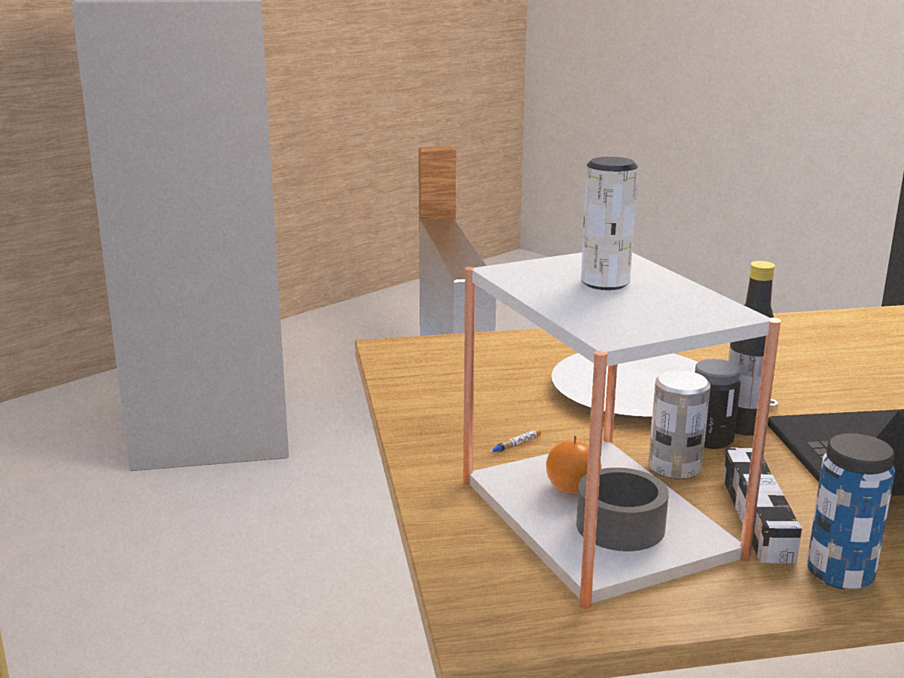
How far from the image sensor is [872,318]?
182.7 cm

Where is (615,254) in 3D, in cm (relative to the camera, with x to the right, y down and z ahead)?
(17.1, -8.9, 109.9)

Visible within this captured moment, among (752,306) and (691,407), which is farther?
(752,306)

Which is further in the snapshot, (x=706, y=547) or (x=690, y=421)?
(x=690, y=421)

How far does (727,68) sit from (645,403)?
8.815 ft

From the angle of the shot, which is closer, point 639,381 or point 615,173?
point 615,173

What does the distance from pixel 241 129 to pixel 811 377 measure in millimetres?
1574

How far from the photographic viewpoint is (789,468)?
1.325 m

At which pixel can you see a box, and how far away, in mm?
(771, 509), 1147 mm

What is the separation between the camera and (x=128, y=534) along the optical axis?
2586mm

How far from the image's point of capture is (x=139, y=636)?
87.42 inches

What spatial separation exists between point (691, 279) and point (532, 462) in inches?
119.58

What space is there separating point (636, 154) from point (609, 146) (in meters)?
0.139

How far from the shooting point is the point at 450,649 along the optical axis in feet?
3.264

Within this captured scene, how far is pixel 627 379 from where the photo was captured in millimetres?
1571

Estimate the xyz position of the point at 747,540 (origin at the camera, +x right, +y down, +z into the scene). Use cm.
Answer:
(31.7, 21.6, 112.4)

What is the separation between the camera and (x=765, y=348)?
1.046 meters

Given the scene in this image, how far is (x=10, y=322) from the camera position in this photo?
3.236 metres
